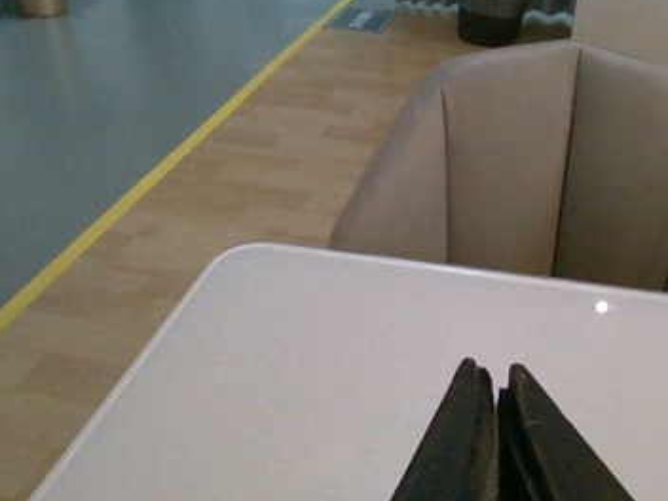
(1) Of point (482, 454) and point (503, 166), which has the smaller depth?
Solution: Should be point (482, 454).
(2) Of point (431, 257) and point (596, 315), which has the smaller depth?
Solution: Should be point (596, 315).
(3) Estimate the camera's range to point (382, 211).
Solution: 79.5 centimetres, roughly.
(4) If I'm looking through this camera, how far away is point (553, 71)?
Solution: Roughly 77.0 centimetres from the viewpoint.
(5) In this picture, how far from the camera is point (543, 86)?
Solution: I'd estimate 77.4 centimetres.
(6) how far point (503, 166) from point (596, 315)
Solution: I get 21.2 centimetres.
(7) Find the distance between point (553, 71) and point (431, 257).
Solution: Around 23.9 centimetres.
